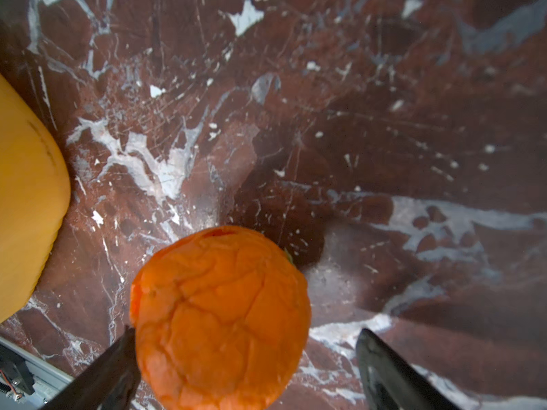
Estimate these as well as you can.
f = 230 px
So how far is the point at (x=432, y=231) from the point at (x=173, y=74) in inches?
Roughly 4.7 in.
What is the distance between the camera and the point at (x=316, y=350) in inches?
Roughly 5.1 in.
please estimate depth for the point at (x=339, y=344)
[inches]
Roughly 4.8 in.
